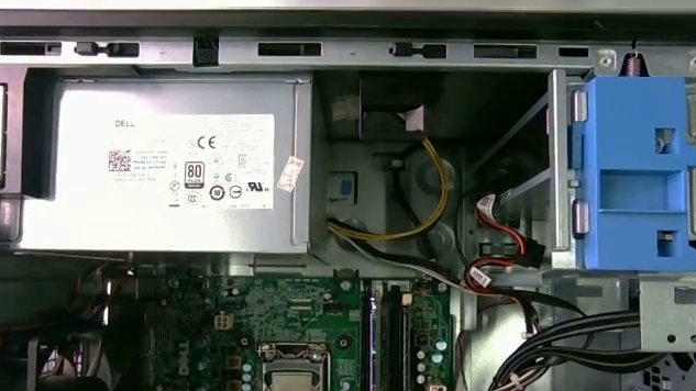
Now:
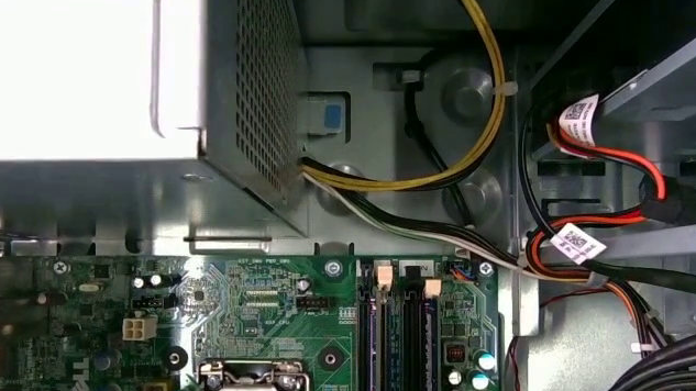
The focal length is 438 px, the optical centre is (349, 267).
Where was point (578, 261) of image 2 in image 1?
[484, 286]
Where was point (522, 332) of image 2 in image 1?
[465, 327]
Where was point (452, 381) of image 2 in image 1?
[419, 357]
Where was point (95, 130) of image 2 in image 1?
[269, 242]
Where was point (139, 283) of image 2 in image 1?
[225, 294]
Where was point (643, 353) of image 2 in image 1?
[527, 338]
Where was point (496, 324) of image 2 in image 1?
[449, 322]
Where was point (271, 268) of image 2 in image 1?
[306, 285]
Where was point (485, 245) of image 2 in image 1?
[441, 272]
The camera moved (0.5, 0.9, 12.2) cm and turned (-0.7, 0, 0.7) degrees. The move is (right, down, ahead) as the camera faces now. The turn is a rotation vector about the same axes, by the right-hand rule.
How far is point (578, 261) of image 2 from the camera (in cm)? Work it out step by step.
Match in image 1: (484, 286)
Lens distortion: small
With the camera's turn undone = (484, 286) rotated by (0.7, 0, -0.7) degrees = (484, 279)
Parallax in x = 484 - 578 = -94 px
Pixels from centre = 484 - 349 = 135 px
Depth = (focal length * move right - pixels from centre * move ahead) / parallax = (438 * 0.5 - 135 * 12.2) / (-94) = (219 - 1647) / (-94) = -1428 / (-94) = 15.2 cm
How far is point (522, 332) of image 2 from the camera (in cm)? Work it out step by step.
Match in image 1: (465, 327)
Lens distortion: small
With the camera's turn undone = (465, 327) rotated by (0.7, 0, -0.7) degrees = (466, 320)
Parallax in x = 466 - 522 = -56 px
Pixels from centre = 466 - 349 = 117 px
Depth = (focal length * move right - pixels from centre * move ahead) / parallax = (438 * 0.5 - 117 * 12.2) / (-56) = (219 - 1427.4) / (-56) = -1208.4 / (-56) = 21.6 cm
